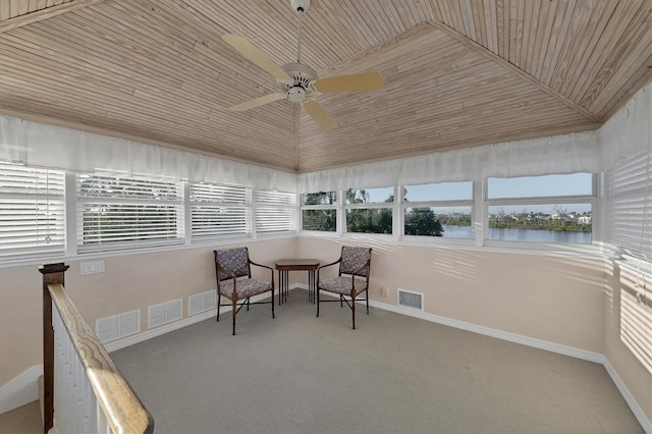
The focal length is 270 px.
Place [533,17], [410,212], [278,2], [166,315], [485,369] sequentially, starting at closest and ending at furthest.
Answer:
1. [533,17]
2. [278,2]
3. [485,369]
4. [166,315]
5. [410,212]

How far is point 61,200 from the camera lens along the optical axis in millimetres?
2559

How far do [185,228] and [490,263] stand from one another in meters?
3.84

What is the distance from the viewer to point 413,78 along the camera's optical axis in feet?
8.72

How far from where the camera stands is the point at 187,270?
3.45 m

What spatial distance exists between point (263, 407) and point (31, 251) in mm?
2489

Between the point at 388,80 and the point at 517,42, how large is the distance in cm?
111

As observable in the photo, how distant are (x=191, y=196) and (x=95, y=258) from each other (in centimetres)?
125

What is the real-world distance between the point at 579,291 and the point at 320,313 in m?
2.94

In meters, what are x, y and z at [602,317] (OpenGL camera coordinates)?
(2.70, -0.98, -2.59)

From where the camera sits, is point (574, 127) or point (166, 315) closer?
point (574, 127)

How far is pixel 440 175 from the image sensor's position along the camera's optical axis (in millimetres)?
3447

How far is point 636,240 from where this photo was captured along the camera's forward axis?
2107 millimetres

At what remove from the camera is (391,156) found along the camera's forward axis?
3.88m

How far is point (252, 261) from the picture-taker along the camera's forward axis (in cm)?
423

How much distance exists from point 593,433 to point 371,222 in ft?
10.2

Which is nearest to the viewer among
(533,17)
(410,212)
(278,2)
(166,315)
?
(533,17)

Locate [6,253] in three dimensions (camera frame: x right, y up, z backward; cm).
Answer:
(-273, -31, -228)

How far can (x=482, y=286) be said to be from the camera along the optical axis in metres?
3.21

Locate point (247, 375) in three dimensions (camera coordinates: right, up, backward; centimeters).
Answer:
(-71, -143, -239)

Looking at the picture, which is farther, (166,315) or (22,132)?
(166,315)

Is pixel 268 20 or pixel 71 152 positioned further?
pixel 71 152

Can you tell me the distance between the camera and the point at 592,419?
6.24 feet
